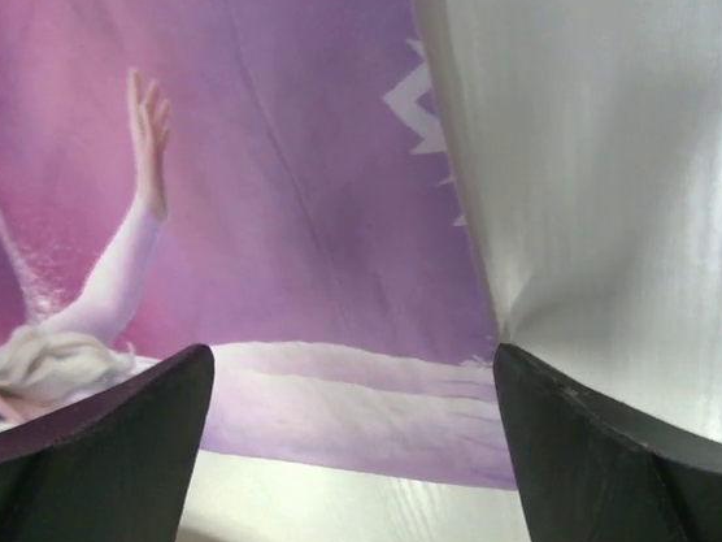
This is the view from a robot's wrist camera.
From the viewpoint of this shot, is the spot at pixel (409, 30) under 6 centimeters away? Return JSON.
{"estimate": false}
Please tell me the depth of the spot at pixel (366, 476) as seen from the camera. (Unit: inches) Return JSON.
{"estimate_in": 8.2}
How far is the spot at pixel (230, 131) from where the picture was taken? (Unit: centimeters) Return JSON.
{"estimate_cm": 14.9}
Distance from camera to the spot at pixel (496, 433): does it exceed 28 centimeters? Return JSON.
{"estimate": false}
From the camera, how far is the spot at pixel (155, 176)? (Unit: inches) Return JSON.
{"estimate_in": 6.7}
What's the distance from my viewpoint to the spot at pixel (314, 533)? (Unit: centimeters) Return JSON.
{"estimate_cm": 24.9}
